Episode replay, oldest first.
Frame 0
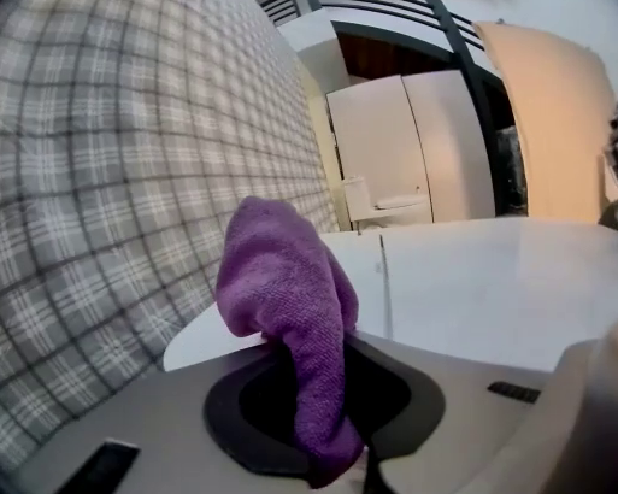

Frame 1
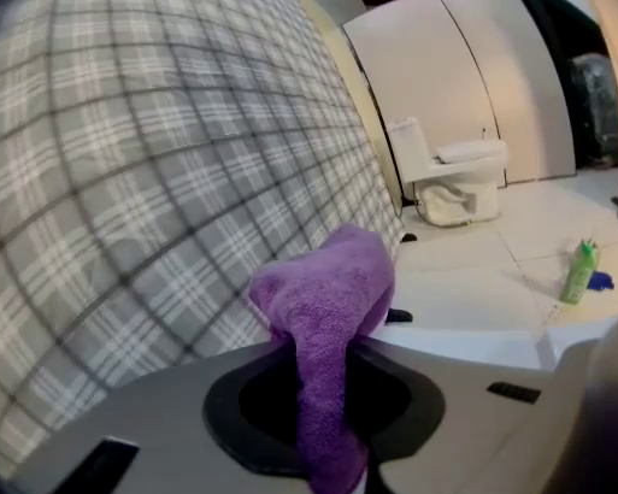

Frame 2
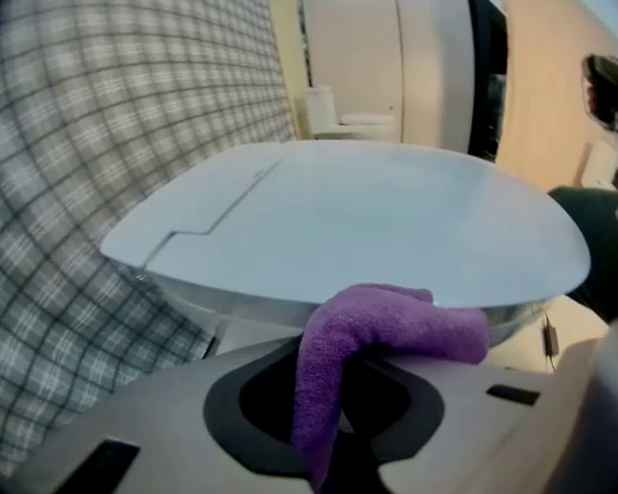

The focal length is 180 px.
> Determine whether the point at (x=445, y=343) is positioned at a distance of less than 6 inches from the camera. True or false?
true
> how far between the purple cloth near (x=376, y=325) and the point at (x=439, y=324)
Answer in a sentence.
That's roughly 1.4 inches.
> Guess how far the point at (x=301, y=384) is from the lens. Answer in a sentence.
The depth is 3.1 inches.
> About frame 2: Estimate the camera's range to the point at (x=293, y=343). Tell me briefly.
About 3.5 inches.
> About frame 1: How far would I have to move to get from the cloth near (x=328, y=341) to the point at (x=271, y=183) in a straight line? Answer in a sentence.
The distance is about 9.4 inches.
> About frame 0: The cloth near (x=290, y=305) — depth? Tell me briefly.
3.4 inches, roughly.
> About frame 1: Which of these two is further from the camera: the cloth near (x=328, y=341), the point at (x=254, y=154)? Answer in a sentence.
The point at (x=254, y=154) is the farther one.
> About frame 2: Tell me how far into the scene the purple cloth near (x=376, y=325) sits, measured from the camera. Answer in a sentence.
It's roughly 3.2 inches from the lens.
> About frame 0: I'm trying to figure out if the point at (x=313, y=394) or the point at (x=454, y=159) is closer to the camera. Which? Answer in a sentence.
That's the point at (x=313, y=394).
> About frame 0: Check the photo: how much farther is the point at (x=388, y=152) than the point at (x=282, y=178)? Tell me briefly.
Approximately 41.0 inches.
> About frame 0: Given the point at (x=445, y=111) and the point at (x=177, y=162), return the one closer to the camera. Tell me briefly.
The point at (x=177, y=162), by the look of it.
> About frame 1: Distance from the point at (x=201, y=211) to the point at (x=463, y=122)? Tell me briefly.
Looks like 67.9 inches.
